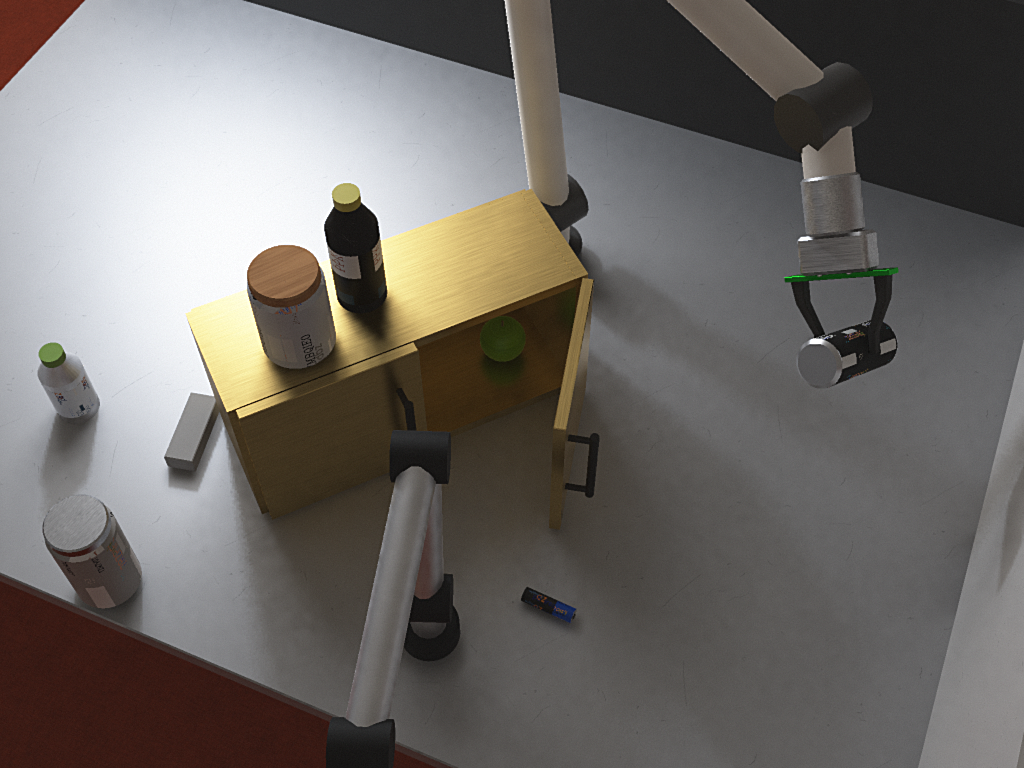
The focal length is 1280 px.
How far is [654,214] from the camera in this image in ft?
6.145

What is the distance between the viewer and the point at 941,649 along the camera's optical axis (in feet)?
4.890

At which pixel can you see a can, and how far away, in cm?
(844, 355), 131.9 cm

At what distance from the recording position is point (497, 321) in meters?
1.675

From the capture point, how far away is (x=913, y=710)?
1.449 m

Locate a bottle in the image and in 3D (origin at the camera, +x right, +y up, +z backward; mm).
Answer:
[67,384], at (-557, -1, -1602)

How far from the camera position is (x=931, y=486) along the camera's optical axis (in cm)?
161.3

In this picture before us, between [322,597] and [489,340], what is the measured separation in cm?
39.4

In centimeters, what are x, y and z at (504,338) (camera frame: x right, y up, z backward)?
(-1.0, 5.9, -166.3)

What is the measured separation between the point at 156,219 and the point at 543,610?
0.836 m

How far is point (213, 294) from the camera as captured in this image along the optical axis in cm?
179.1

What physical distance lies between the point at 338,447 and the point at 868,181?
912 millimetres

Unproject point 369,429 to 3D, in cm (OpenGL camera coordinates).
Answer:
(-17.0, -5.4, -152.8)

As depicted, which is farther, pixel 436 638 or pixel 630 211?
pixel 630 211

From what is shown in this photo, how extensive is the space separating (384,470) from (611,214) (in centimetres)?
53.7

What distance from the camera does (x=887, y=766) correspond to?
1.413 m

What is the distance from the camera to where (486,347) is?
167.5 centimetres

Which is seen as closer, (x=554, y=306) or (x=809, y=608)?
(x=809, y=608)

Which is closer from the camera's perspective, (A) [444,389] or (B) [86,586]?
(B) [86,586]
